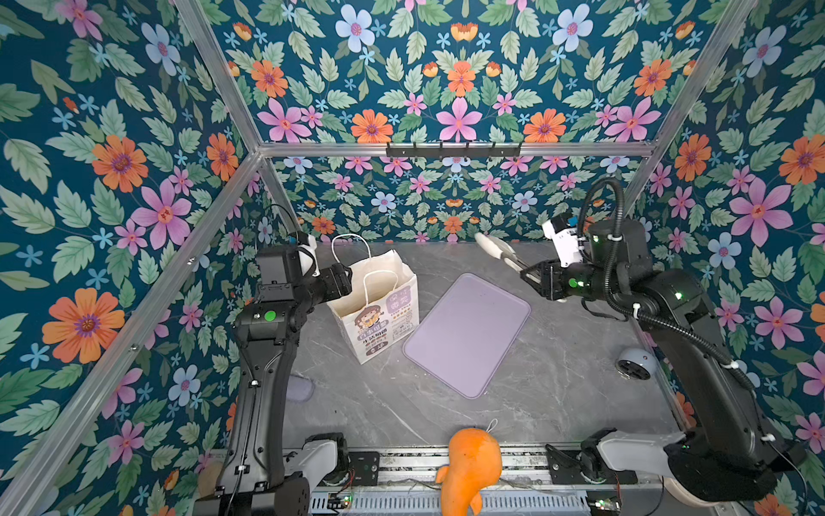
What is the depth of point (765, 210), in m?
0.649
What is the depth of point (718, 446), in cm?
39.9
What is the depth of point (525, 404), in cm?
85.9
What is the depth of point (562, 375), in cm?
90.8
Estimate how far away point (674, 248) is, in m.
0.903
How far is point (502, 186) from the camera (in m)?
1.078
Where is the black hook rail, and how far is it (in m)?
(415, 152), 0.936 m
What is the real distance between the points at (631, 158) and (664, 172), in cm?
10.2
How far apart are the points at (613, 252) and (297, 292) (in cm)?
50.3
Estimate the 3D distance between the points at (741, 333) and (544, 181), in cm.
65.3
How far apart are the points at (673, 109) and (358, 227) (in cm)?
104.9
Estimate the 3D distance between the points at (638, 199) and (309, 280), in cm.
106.7
